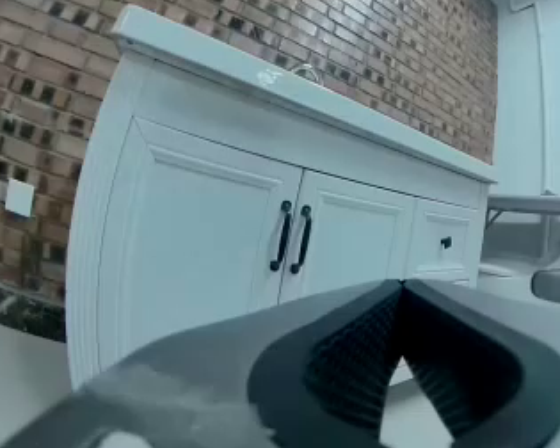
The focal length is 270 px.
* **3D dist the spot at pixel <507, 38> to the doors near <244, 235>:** 82.9 inches
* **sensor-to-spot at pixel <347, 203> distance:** 20.6 inches
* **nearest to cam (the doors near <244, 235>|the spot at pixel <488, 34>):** the doors near <244, 235>
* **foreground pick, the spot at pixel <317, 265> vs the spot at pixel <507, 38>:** the spot at pixel <317, 265>
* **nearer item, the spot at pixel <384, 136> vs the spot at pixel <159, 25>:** the spot at pixel <159, 25>
